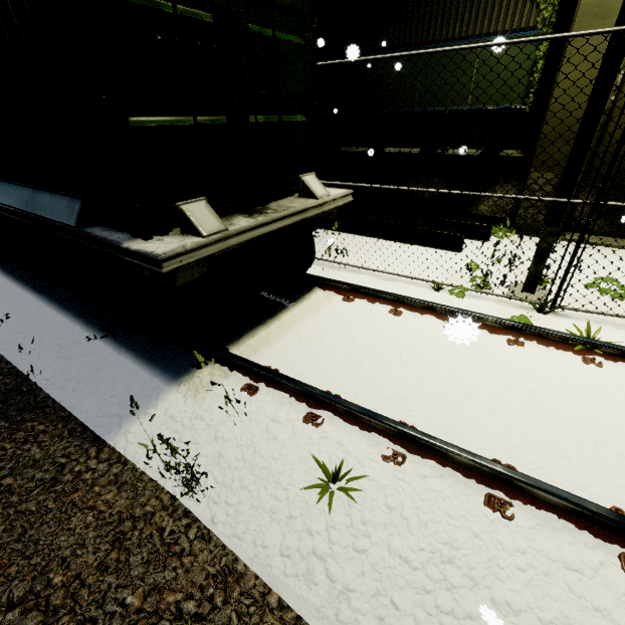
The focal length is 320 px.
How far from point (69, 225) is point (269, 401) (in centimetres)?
253

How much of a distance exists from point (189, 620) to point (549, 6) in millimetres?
11741

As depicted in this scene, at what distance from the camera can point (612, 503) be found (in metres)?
2.12

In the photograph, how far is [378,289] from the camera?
4.49m

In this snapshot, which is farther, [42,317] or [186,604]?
[42,317]

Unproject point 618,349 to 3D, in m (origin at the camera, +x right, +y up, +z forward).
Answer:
(3.12, -0.37, 3.26)

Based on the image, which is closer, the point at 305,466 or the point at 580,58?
the point at 305,466

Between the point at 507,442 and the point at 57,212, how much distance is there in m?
4.62

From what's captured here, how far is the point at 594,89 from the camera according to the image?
368cm

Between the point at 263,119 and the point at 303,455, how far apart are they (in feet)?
10.9

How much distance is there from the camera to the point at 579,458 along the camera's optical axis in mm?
2418

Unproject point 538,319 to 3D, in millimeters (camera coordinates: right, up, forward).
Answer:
(2833, -83, 4024)

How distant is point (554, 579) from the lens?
5.89 feet

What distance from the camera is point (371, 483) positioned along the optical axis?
228 cm

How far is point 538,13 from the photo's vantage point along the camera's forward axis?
24.3ft

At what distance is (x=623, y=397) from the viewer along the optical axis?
9.56ft

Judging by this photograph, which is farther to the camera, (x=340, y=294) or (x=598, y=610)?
(x=340, y=294)

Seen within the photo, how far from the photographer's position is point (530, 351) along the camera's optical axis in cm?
351

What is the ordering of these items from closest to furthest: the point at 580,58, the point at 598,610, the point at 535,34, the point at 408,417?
1. the point at 598,610
2. the point at 408,417
3. the point at 580,58
4. the point at 535,34

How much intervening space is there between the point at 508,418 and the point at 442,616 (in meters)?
1.62

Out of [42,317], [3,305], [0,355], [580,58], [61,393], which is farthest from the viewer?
[580,58]

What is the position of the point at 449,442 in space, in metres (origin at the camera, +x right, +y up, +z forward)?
(1.10, -1.04, 2.55)

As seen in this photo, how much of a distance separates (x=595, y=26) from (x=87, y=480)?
31.5 feet
